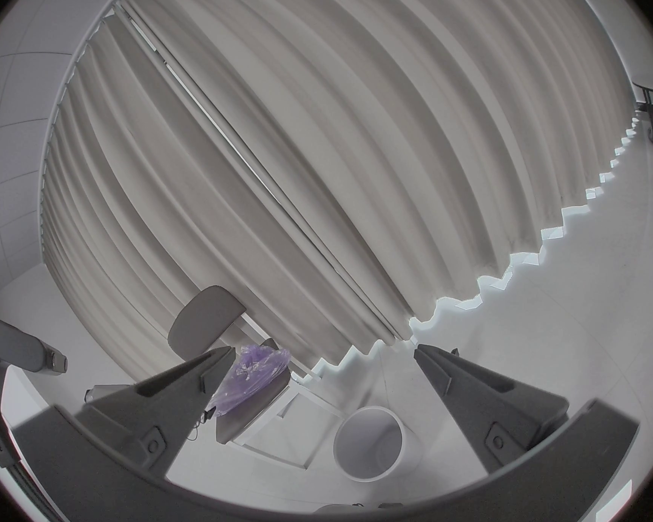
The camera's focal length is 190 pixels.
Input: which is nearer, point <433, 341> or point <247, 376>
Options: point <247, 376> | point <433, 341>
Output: point <247, 376>
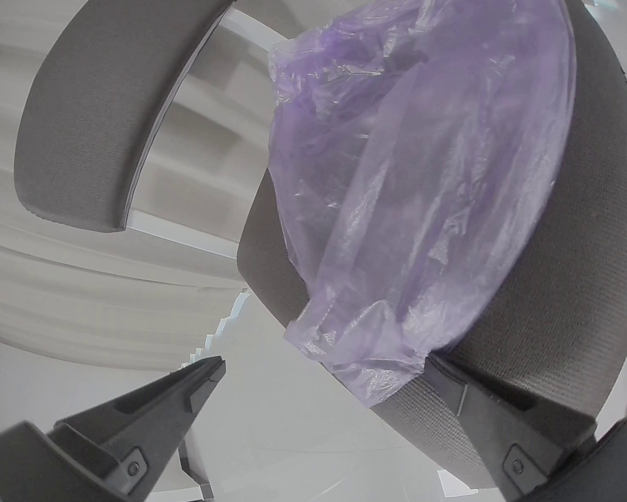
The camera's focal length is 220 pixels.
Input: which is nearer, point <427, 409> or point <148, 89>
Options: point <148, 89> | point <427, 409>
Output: point <427, 409>
